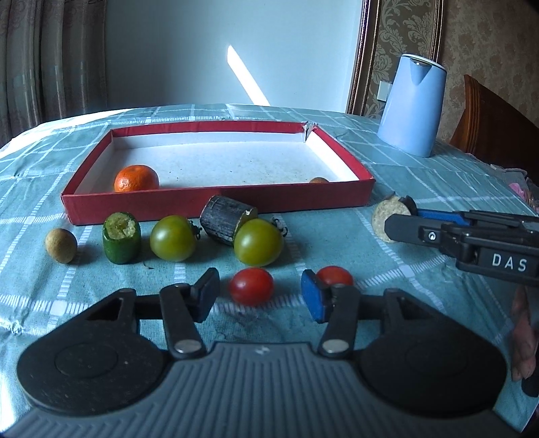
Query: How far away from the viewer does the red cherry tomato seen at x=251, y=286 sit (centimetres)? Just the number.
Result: 14.5
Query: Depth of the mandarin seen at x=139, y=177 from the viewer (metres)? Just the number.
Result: 0.207
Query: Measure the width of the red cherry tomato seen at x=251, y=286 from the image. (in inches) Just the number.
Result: 1.1
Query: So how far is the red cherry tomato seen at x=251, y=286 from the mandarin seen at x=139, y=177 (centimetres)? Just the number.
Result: 14.4
